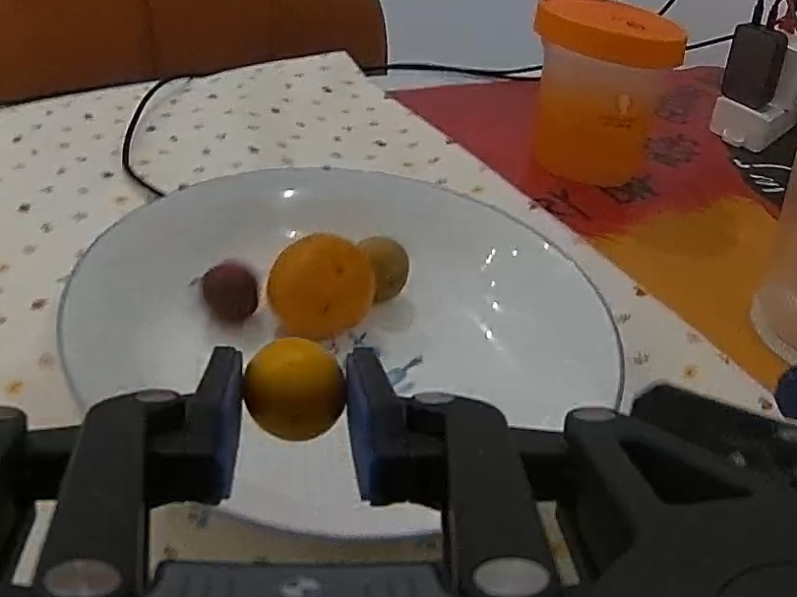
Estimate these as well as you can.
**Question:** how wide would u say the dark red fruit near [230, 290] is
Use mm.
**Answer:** Close to 27 mm.

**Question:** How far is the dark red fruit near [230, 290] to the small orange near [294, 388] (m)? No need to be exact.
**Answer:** The distance is about 0.16 m.

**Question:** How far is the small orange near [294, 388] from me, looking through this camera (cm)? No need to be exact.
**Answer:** 13 cm, roughly.

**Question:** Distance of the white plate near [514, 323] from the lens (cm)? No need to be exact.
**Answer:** About 29 cm.

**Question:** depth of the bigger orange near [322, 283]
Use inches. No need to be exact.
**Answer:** Roughly 11 in from the viewpoint.

